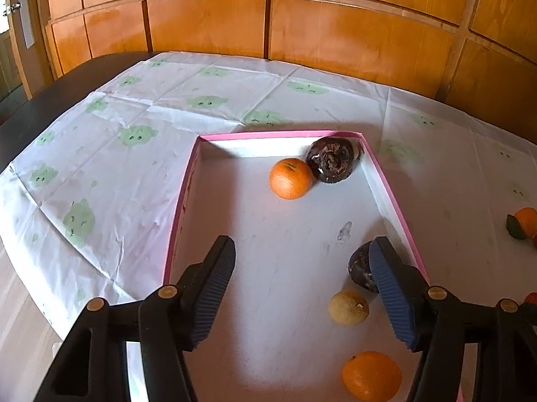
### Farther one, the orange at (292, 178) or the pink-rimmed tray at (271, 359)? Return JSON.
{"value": "orange"}

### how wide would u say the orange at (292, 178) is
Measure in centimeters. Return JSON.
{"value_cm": 3.8}

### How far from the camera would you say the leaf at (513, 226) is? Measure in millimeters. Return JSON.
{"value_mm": 238}

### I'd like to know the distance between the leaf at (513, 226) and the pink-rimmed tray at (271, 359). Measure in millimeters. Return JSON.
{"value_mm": 301}

